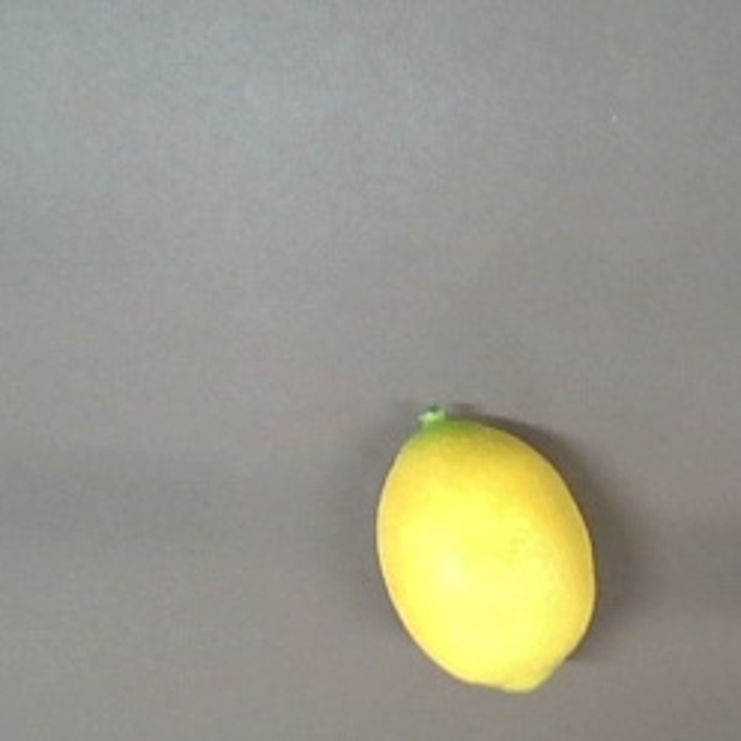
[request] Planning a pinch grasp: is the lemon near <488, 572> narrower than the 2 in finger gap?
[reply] No.
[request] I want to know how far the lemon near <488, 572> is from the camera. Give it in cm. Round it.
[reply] 35 cm.
